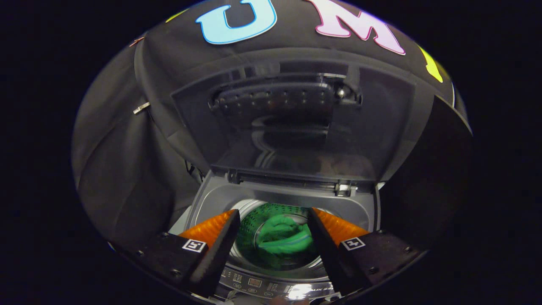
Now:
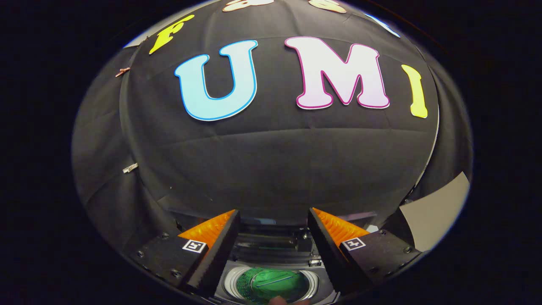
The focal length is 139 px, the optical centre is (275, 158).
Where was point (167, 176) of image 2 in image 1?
[179, 109]
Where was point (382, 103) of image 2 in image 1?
[399, 50]
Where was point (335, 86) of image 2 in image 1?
[351, 26]
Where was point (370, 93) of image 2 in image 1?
[385, 40]
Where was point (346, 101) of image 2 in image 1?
[364, 38]
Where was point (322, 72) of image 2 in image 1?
[337, 16]
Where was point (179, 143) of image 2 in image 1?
[195, 70]
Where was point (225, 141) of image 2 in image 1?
[244, 59]
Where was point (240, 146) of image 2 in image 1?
[259, 63]
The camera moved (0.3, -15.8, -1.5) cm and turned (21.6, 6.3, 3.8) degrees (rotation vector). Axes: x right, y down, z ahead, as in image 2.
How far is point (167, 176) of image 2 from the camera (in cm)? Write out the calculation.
Match in image 1: (179, 109)
Lens distortion: too large to triangulate
Depth by eye ≈ 58.8 cm
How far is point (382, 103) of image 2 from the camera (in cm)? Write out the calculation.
Match in image 1: (399, 50)
Lens distortion: too large to triangulate
Depth by eye ≈ 34.4 cm
